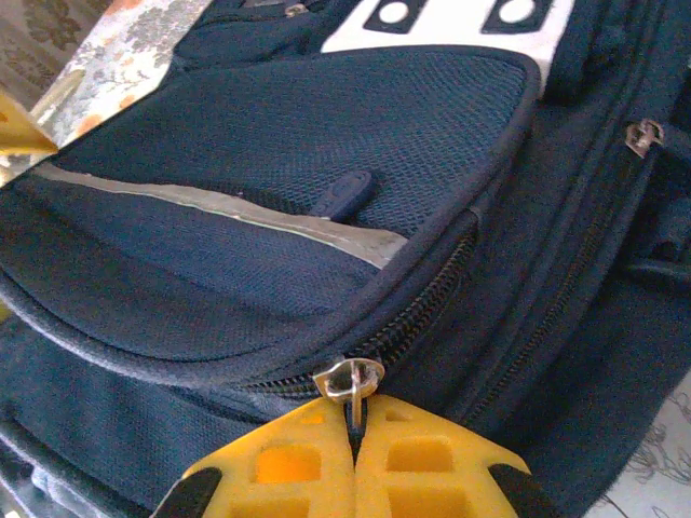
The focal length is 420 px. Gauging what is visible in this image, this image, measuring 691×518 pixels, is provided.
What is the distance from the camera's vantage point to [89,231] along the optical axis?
15.1cm

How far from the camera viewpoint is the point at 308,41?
21.9cm

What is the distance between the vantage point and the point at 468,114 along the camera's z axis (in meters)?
0.126

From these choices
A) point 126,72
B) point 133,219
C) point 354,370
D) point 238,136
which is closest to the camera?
point 354,370

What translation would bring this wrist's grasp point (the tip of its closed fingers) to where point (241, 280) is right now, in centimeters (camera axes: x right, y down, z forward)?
(-2.9, -3.0, 1.4)

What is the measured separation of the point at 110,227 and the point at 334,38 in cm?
14.2

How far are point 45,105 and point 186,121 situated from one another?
0.464m

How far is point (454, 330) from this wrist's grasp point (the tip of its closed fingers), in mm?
33

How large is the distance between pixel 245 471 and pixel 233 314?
42 mm

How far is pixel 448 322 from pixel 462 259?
0.017 meters

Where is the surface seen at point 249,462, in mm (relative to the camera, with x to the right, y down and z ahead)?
(-15, 32, 66)

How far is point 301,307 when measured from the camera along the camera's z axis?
9.3 centimetres

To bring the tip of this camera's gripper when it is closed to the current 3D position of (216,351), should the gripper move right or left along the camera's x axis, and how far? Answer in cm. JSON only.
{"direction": "left", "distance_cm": 2.9}

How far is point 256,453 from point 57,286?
0.085 meters

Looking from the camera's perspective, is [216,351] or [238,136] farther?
[238,136]

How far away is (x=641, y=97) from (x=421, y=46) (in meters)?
0.085

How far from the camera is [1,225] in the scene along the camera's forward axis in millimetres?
159

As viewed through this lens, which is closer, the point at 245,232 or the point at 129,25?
the point at 245,232

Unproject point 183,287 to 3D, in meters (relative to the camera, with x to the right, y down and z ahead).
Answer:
(-0.045, 0.008, 0.113)

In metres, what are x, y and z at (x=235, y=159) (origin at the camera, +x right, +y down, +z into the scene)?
(-0.042, -0.037, 0.157)

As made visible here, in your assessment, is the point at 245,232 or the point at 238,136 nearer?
the point at 245,232

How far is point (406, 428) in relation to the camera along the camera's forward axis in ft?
0.244

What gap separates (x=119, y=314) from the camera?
0.104 metres

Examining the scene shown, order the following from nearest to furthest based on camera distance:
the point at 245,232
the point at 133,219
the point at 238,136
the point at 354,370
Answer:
the point at 354,370, the point at 245,232, the point at 133,219, the point at 238,136

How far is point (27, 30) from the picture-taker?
0.562 metres

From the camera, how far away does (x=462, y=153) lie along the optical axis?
116 millimetres

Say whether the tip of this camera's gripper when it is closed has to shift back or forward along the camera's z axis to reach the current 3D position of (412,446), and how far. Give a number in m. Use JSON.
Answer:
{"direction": "back", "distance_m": 0.022}
